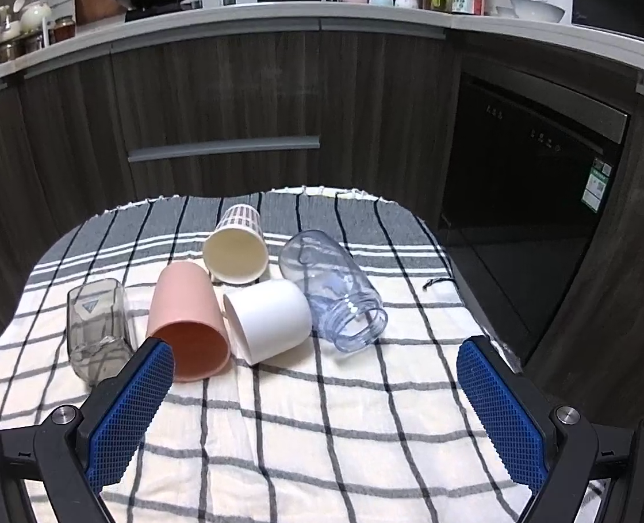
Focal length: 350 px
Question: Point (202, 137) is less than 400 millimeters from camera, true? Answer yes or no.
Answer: no

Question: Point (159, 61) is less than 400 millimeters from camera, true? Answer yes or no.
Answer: no

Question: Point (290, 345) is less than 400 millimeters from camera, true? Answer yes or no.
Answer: yes

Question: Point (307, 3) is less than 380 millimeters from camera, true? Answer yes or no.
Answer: no

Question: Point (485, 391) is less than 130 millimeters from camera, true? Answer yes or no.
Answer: yes

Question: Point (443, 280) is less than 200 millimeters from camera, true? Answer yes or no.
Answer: no

